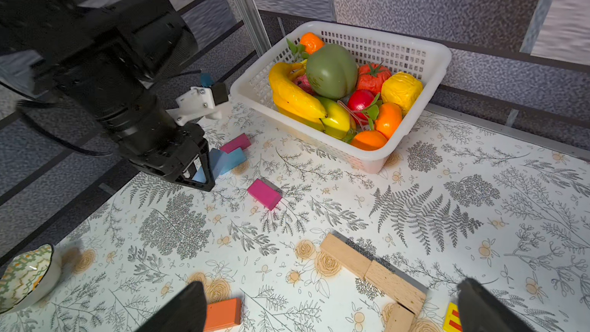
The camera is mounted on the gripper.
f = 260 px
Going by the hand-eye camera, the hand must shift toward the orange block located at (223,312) down.
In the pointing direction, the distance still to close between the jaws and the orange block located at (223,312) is 15.5cm.
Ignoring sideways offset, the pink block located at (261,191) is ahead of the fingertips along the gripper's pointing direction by 31.3cm.
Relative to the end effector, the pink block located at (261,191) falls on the left.
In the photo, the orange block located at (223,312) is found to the left of the gripper.
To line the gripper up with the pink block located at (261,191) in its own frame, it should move 12.5cm left and 18.0cm down.
